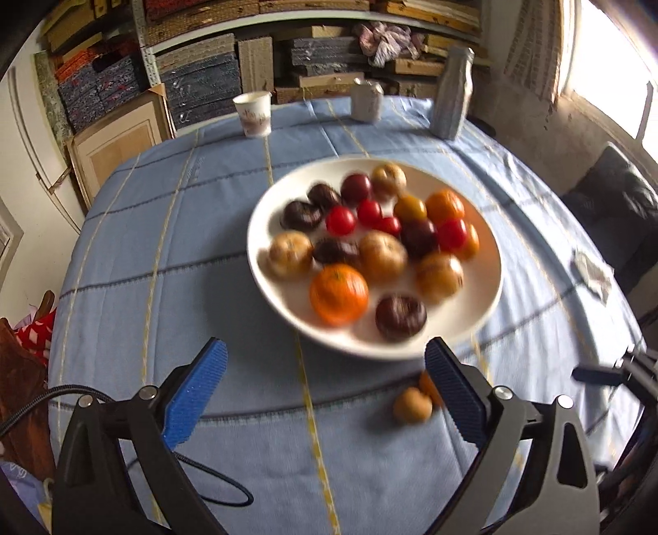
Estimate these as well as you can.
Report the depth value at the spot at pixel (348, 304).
about 182mm
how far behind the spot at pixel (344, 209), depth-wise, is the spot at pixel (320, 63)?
about 703mm
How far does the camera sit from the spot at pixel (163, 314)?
about 221mm
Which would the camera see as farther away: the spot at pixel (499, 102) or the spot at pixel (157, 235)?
the spot at pixel (499, 102)
